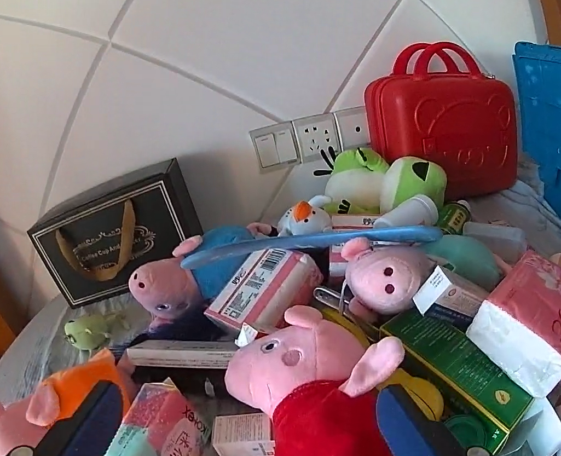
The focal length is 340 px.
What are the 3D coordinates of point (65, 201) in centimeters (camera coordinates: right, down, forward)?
(-39.4, -6.6, 53.8)

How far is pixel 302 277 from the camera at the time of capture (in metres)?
0.368

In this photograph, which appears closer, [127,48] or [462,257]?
[462,257]

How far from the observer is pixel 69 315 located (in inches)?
20.18

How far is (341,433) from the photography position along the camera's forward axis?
6.53 inches

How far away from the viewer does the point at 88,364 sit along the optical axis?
10.57 inches

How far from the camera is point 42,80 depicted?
46.0cm

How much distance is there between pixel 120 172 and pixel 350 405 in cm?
55.6

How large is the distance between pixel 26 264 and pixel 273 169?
0.565 metres

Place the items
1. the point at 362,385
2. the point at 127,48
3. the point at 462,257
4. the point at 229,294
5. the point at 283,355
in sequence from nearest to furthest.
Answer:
the point at 362,385, the point at 283,355, the point at 462,257, the point at 229,294, the point at 127,48

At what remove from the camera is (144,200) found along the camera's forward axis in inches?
18.93

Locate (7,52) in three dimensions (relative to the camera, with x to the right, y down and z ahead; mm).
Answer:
(-481, -368, 412)

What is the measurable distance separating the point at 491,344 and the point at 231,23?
0.588 metres

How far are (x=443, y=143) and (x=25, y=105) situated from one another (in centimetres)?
73.3

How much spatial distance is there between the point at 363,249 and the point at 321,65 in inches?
16.13

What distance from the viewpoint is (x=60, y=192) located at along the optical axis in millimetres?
551

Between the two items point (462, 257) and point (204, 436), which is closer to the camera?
point (204, 436)

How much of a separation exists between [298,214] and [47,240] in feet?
1.361

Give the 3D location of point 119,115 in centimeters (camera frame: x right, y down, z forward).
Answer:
(-27.7, -21.3, 53.0)

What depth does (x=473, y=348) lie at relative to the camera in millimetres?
240

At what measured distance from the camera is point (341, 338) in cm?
25.0

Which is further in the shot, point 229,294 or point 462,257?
point 229,294

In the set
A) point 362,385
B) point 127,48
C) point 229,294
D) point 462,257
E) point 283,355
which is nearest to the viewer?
point 362,385
